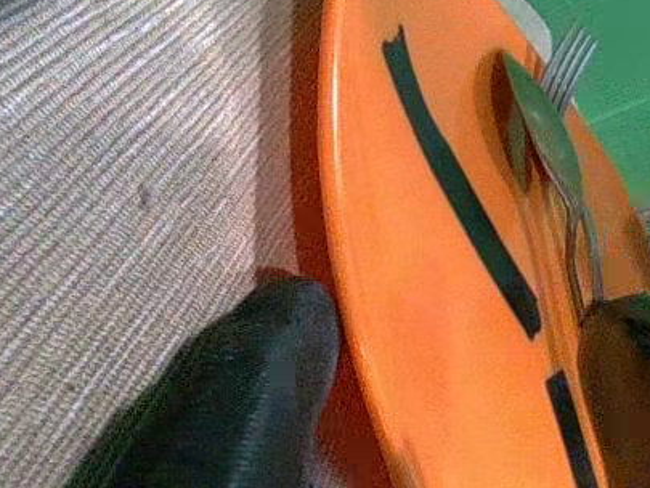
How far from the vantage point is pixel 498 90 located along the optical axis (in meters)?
0.217

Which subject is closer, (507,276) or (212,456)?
(212,456)

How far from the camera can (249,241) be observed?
0.101 meters

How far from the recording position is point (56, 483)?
72 millimetres

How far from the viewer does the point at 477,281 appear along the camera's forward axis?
0.159 m

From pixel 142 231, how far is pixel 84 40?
2.6 cm

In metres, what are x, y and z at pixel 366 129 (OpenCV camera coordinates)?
(0.008, -0.022, 0.129)

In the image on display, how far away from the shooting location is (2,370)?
0.231ft

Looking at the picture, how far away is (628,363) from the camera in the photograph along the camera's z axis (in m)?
0.080

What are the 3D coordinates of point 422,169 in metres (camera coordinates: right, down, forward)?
(0.023, -0.017, 0.153)

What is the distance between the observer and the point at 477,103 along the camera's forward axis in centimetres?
19.8

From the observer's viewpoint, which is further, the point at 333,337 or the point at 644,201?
the point at 644,201

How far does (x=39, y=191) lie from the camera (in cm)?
7.7

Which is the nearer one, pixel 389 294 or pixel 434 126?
pixel 389 294

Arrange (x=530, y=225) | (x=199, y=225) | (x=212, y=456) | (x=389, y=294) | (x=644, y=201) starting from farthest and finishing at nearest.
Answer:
(x=644, y=201) > (x=530, y=225) > (x=389, y=294) > (x=199, y=225) > (x=212, y=456)

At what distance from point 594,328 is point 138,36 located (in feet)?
0.255

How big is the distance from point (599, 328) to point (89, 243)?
69 mm

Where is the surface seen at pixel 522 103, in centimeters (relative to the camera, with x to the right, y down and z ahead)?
(6.5, -4.6, 21.0)

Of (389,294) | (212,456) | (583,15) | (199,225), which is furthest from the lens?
(583,15)

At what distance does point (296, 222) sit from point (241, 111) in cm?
2.0

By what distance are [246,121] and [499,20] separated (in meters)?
0.157

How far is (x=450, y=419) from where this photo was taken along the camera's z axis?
11.8cm

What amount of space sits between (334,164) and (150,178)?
3.3 centimetres
